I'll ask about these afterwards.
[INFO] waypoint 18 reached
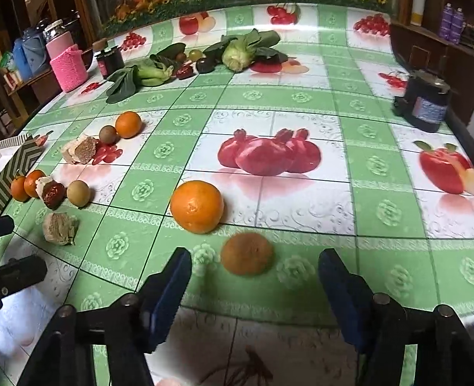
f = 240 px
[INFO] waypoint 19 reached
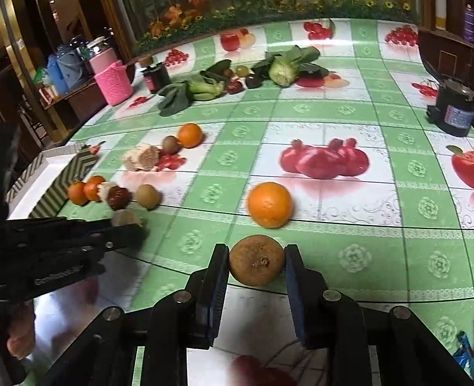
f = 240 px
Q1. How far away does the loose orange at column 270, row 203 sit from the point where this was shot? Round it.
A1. Close to 16 cm.

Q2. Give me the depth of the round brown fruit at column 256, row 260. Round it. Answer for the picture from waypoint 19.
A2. Roughly 11 cm.

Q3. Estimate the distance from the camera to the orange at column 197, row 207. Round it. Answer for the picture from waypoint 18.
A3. Approximately 14 cm.

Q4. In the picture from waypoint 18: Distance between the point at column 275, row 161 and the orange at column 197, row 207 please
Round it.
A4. Somewhere around 8 cm.

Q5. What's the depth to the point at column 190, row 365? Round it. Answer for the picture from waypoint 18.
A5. 10 cm, roughly.

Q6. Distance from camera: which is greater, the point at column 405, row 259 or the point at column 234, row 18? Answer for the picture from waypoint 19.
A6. I'd go with the point at column 234, row 18.

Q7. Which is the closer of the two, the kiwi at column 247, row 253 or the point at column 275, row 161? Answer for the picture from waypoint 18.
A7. That would be the kiwi at column 247, row 253.

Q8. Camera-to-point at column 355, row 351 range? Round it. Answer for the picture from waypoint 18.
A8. About 9 cm from the camera.

